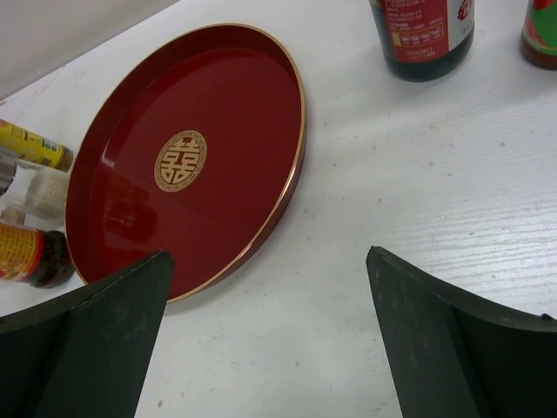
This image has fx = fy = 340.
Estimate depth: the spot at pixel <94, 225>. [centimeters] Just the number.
38.6

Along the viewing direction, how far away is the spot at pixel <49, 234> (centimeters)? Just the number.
37.4

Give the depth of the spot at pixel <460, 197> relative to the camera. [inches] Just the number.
8.9

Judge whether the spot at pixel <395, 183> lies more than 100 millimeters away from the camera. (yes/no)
Yes

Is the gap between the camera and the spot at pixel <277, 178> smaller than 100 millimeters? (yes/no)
No

